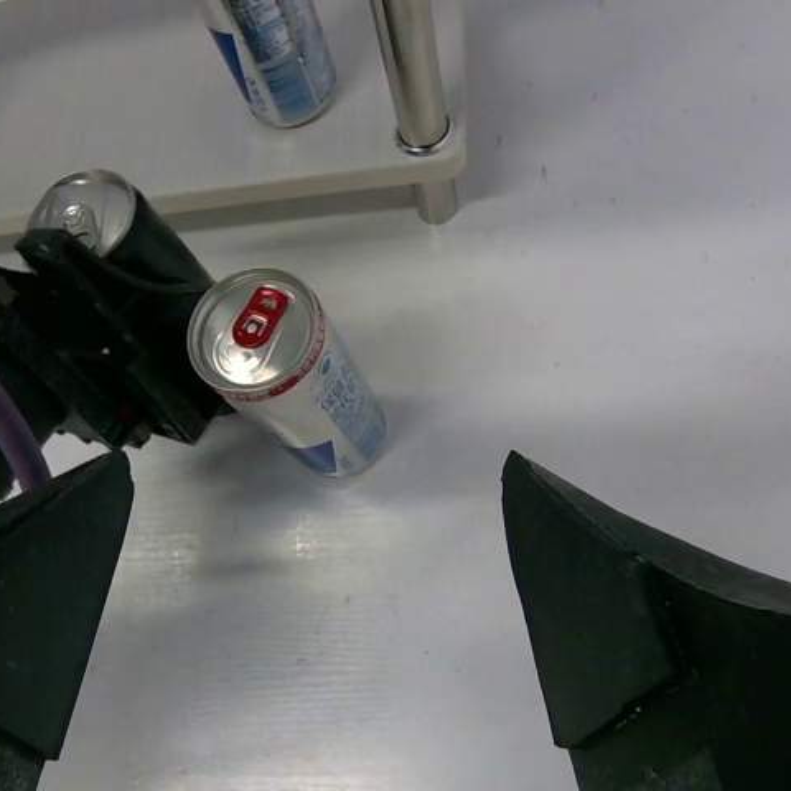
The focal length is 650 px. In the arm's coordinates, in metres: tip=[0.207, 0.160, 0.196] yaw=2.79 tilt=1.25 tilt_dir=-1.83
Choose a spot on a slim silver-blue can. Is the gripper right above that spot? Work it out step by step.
Slim silver-blue can: at (269, 40)
Spot straight below the gripper: (436, 560)
Offset right in the picture ≈ -0.048 m
Offset up in the picture ≈ 0.227 m
Picture right, in the arm's axes = (cos(yaw), sin(yaw)) = (cos(2.79), sin(2.79)) = (-0.939, 0.344)
Picture up, in the arm's axes = (-sin(yaw), cos(yaw)) = (-0.344, -0.939)
Move = offset right * picture right + offset up * picture up = -0.048 * (-0.939, 0.344) + 0.227 * (-0.344, -0.939) = (-0.033, -0.230) m
Goal = tip + move = (0.207, 0.160) + (-0.033, -0.230) = (0.174, -0.070) m
Distance to move = sqrt((-0.033)^2 + (-0.230)^2) = 0.232 m
Lined up (within 0.02 m)? 0.232 >= 0.02, so no
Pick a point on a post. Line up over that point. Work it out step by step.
Post: at (424, 66)
Spot straight below the gripper: (436, 560)
Offset right in the picture ≈ 0.022 m
Offset up in the picture ≈ 0.199 m
Picture right, in the arm's axes = (cos(yaw), sin(yaw)) = (cos(2.79), sin(2.79)) = (-0.939, 0.344)
Picture up, in the arm's axes = (-sin(yaw), cos(yaw)) = (-0.344, -0.939)
Move = offset right * picture right + offset up * picture up = 0.022 * (-0.939, 0.344) + 0.199 * (-0.344, -0.939) = (-0.089, -0.179) m
Goal = tip + move = (0.207, 0.160) + (-0.089, -0.179) = (0.118, -0.019) m
Distance to move = sqrt((-0.089)^2 + (-0.179)^2) = 0.200 m
Already lined up (within 0.02 m)? 0.200 >= 0.02, so no
